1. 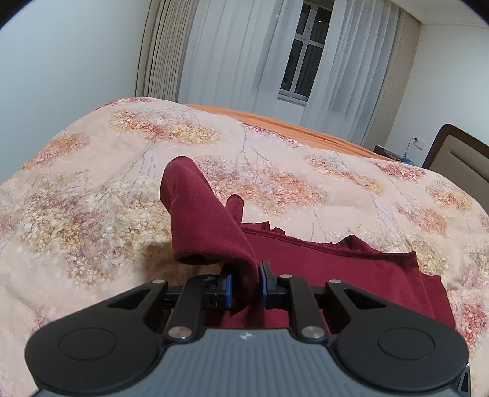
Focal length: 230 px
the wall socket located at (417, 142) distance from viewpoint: 193 centimeters.
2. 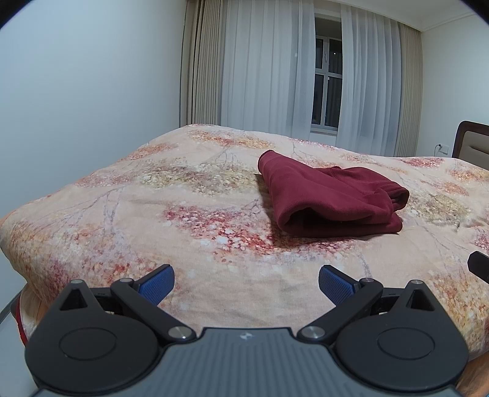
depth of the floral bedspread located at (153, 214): 28 centimeters.
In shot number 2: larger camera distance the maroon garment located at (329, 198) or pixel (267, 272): The maroon garment located at (329, 198).
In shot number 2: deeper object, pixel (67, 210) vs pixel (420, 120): Pixel (420, 120).
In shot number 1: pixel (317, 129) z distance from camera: 259 centimeters.
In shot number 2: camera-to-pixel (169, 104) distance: 237 centimeters.
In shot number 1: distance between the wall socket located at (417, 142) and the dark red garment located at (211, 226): 276 centimeters.
